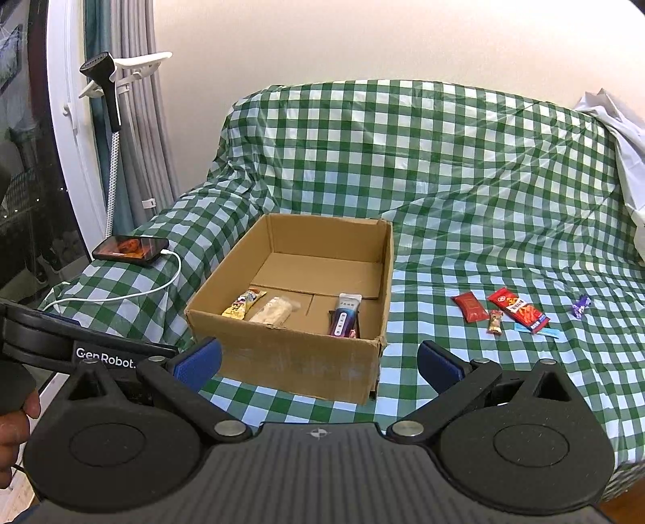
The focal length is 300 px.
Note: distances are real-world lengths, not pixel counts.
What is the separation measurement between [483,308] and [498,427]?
1.869 ft

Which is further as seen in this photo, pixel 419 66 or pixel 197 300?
pixel 419 66

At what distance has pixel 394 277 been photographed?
65.8cm

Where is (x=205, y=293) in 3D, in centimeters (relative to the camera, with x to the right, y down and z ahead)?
(-17.7, 3.6, 44.2)

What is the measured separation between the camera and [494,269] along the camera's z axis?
2.117 feet

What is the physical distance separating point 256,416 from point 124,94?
0.911 metres

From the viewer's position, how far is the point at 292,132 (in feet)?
2.474

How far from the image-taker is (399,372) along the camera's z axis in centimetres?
44.4

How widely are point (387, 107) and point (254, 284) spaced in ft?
1.791

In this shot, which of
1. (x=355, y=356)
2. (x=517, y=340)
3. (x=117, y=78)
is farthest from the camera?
(x=117, y=78)

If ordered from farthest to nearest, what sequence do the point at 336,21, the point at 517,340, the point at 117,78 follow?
the point at 336,21
the point at 117,78
the point at 517,340

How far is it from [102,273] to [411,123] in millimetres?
761

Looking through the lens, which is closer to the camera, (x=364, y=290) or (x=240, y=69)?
(x=364, y=290)

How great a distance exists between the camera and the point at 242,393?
42.1 centimetres

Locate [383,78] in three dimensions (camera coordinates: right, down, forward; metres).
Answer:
(0.186, -0.570, 0.755)

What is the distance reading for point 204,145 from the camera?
1.012m

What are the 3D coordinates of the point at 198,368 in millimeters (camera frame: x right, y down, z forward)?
(-48, 38, 106)

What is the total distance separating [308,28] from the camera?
707 mm

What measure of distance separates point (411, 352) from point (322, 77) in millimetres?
810

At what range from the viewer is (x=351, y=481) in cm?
4.2

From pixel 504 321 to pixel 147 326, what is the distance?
0.647 m

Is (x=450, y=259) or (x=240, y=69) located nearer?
(x=450, y=259)

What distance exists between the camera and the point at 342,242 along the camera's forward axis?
649 millimetres
